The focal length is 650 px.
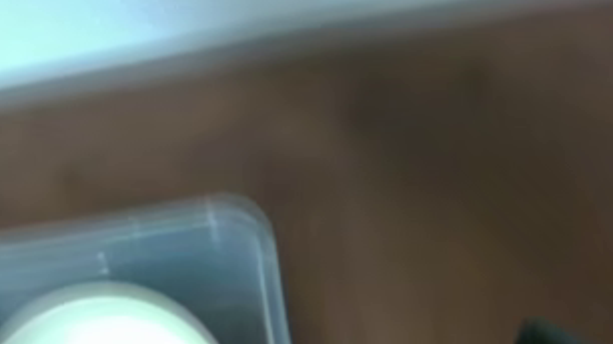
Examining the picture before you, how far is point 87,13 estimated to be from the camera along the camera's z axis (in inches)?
18.79

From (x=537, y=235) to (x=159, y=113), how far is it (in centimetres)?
31.4

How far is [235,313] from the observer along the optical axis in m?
0.478

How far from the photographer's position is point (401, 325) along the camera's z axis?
47.8 cm

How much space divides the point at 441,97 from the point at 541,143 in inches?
3.21

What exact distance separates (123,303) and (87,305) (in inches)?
0.87

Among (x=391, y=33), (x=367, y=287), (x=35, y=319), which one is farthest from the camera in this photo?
(x=391, y=33)

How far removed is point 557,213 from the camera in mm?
509

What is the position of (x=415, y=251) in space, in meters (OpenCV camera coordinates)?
(0.076, 0.057, 0.501)

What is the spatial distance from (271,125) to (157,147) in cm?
10.0

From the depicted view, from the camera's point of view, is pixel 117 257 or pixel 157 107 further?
pixel 157 107

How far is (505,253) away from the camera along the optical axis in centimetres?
49.7

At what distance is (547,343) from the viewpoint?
0.301ft

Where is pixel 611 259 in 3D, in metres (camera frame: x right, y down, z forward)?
(0.204, 0.058, 0.492)

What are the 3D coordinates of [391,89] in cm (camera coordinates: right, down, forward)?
(6.8, -7.1, 56.3)

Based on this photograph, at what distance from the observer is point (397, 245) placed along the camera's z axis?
1.653 feet

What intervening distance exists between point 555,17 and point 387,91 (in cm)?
15.6

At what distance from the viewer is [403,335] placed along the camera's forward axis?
0.475 meters

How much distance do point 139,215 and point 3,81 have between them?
17.7cm

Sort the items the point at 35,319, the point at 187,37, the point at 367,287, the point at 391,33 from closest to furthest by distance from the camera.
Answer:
the point at 35,319 < the point at 367,287 < the point at 187,37 < the point at 391,33

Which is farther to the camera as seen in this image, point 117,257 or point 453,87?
point 453,87

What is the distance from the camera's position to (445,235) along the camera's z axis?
0.505 metres

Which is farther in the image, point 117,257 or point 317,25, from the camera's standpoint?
point 317,25
